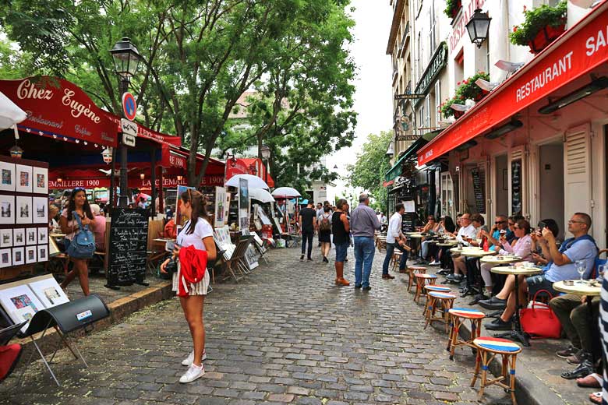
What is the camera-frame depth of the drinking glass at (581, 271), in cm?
439.8
